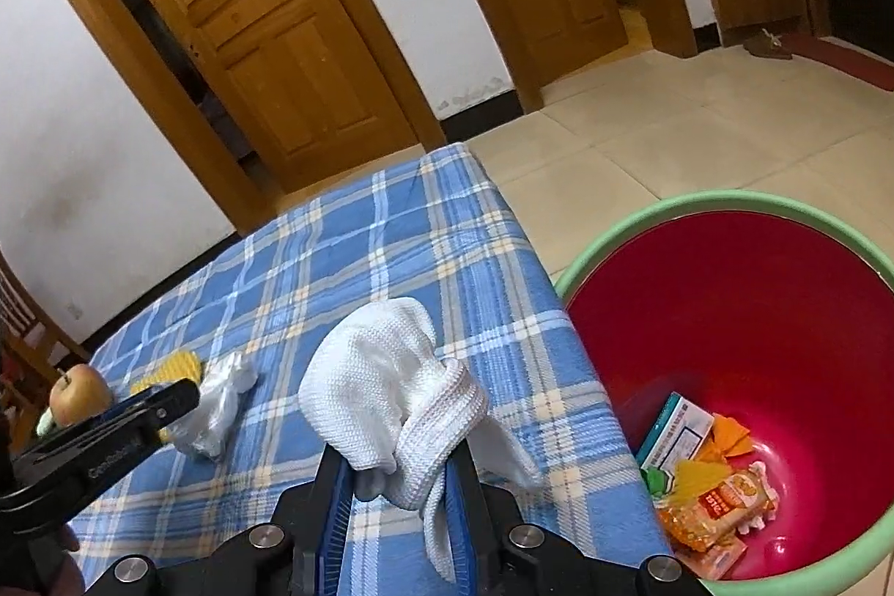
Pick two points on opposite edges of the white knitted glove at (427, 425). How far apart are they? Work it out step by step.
Physical size ≈ 4.1 cm
Edges: (358, 483), (478, 384)
Apparent size = √((478 − 358)² + (483 − 384)²) = 156 px
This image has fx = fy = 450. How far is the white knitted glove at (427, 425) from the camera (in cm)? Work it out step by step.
Distance from the camera = focal length × physical size / apparent size = 450 × 4.1 / 156 = 11.8 cm
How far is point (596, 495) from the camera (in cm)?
14.6
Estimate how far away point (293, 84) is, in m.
1.790
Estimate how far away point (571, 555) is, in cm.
6.9
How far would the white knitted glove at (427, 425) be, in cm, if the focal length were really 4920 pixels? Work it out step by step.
Distance from the camera = focal length × physical size / apparent size = 4920 × 4.1 / 156 = 129.3 cm
